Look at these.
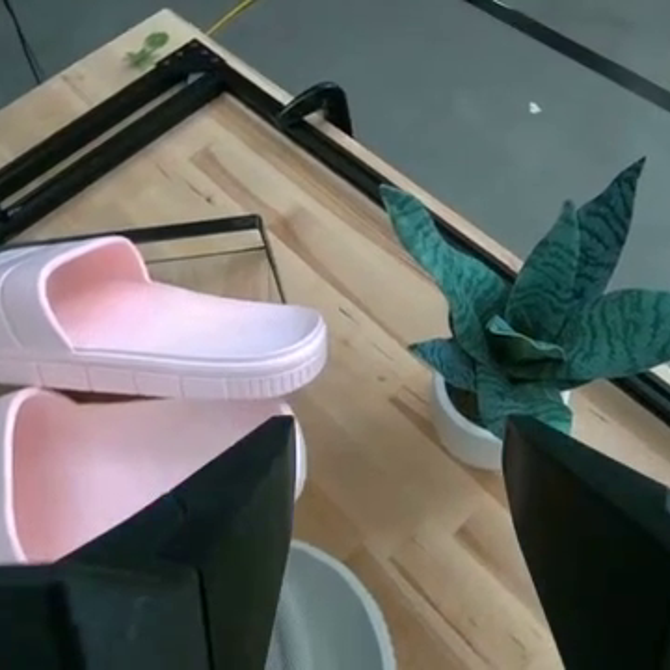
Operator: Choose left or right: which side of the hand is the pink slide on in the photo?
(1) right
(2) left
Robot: 2
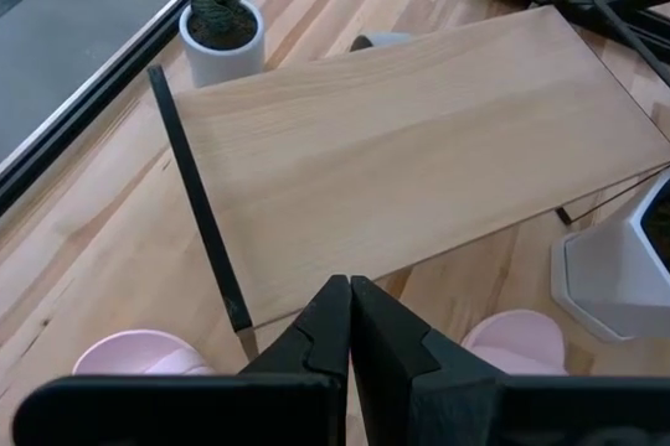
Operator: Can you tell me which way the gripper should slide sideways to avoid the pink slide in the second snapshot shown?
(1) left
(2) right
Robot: 1
